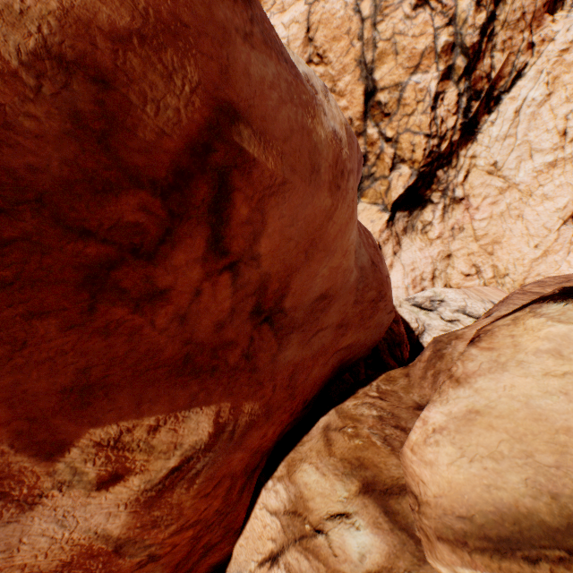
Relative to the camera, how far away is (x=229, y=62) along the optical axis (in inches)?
97.5

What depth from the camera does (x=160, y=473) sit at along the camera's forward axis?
13.4 feet

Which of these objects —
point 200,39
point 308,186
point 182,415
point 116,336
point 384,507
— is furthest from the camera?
point 384,507

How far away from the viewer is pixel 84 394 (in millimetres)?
3240

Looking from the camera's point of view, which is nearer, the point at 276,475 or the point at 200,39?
the point at 200,39

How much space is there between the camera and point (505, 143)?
20.9m

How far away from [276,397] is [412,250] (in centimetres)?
2127

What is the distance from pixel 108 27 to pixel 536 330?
17.7 feet

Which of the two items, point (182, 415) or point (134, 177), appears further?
point (182, 415)

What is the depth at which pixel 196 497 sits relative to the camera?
187 inches

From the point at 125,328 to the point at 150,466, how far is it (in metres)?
2.27

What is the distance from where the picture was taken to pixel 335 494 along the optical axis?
5.33 meters

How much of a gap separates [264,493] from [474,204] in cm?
2426

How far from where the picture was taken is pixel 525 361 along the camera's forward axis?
361 centimetres

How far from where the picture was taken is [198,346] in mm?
3838

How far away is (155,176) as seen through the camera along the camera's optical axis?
7.60 ft

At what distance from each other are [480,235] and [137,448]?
26.0m

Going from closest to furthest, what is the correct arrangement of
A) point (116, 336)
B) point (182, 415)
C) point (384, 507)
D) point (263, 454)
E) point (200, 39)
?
point (200, 39)
point (116, 336)
point (182, 415)
point (384, 507)
point (263, 454)

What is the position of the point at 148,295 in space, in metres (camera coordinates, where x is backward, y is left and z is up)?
(-2.88, 1.39, -0.09)

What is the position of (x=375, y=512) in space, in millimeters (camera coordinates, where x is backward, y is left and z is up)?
(-4719, -1467, -3723)

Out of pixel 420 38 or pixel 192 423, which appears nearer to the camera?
pixel 192 423

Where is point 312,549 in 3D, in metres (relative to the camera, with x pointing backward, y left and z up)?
(-4.75, -0.44, -4.36)

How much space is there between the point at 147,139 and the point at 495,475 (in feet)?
14.8
